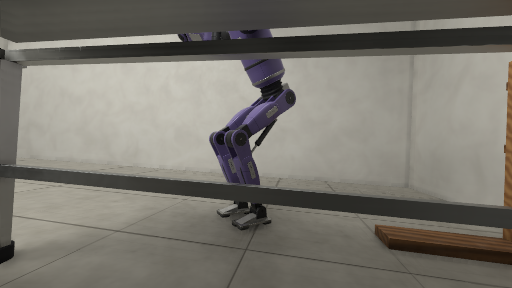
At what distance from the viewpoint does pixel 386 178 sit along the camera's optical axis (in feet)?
8.724

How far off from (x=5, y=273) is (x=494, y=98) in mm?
2764

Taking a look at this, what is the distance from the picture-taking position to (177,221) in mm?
1107

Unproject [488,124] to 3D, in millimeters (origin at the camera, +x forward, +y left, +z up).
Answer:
(1567, -1754, 147)

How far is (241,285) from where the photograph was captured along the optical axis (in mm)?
625

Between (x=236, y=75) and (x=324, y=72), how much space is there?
48.90 inches

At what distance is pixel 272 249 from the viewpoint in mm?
856

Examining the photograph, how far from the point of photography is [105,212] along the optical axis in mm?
1188

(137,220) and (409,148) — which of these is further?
(409,148)

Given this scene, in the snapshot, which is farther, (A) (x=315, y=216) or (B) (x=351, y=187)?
(B) (x=351, y=187)

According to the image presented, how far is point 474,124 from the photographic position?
5.546 feet

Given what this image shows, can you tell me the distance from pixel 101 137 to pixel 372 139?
4165 mm

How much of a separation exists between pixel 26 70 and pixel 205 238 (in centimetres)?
521.3

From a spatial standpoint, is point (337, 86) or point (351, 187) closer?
point (351, 187)

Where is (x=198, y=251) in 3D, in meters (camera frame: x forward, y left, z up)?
(0.810, 0.224, -0.419)

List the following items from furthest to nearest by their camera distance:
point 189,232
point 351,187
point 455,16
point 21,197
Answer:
point 351,187
point 21,197
point 189,232
point 455,16

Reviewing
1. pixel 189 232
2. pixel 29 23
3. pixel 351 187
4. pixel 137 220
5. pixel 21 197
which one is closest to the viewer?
pixel 29 23

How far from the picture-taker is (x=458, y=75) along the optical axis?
188.4 cm

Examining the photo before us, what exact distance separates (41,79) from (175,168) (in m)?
3.074

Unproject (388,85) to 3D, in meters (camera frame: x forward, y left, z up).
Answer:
(2.679, -1.709, 0.754)

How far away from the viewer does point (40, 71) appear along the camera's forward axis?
3.740 m

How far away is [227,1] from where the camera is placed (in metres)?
0.486

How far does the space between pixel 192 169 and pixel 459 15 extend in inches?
122.33
